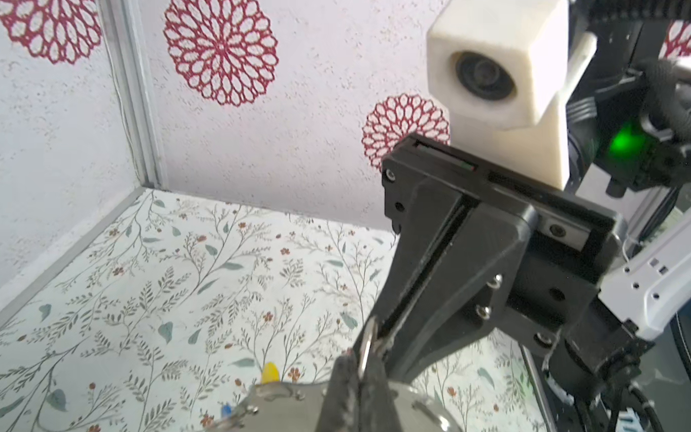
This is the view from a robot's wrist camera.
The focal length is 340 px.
[INFO] depth of the point at (x=90, y=172): 62.3 cm
[INFO] the point at (x=168, y=117) depth: 69.2 cm
[INFO] camera depth of the point at (x=143, y=247): 59.3 cm
[INFO] nearer of the point at (x=376, y=410) and the point at (x=97, y=43): the point at (x=376, y=410)
